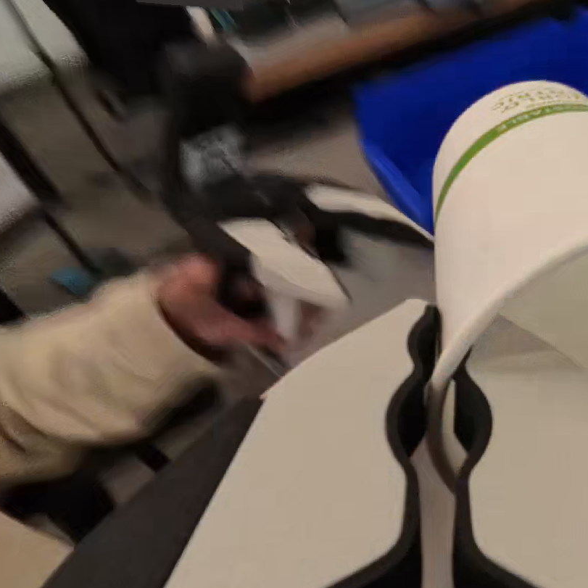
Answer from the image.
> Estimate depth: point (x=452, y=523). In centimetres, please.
34.3 centimetres
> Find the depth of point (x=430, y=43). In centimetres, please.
88.1 centimetres
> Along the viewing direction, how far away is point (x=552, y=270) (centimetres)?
8.4 centimetres
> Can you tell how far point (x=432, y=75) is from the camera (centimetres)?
64.6 centimetres
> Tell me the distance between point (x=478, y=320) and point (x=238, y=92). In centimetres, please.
31.6 centimetres
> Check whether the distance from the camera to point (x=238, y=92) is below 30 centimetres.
no
